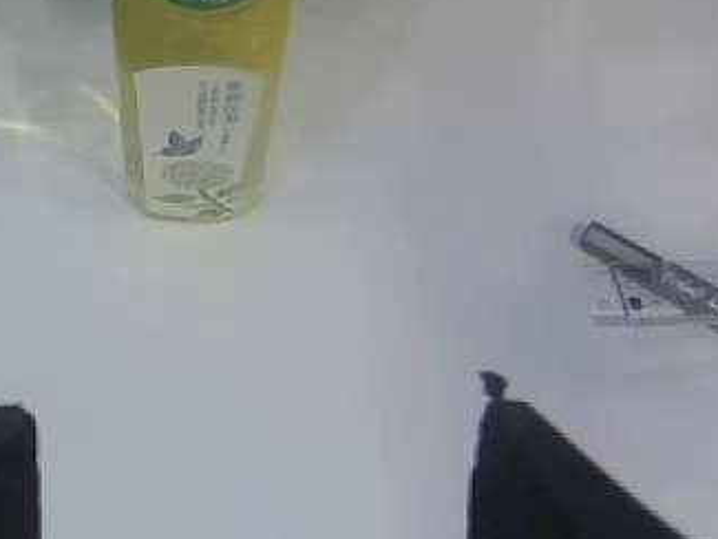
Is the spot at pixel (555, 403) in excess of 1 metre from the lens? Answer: no
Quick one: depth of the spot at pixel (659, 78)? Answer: approx. 53.4 centimetres
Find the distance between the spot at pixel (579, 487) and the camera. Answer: approx. 10.2 centimetres
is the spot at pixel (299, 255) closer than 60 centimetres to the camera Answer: yes
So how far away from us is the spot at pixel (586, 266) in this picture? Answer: approx. 49.0 centimetres
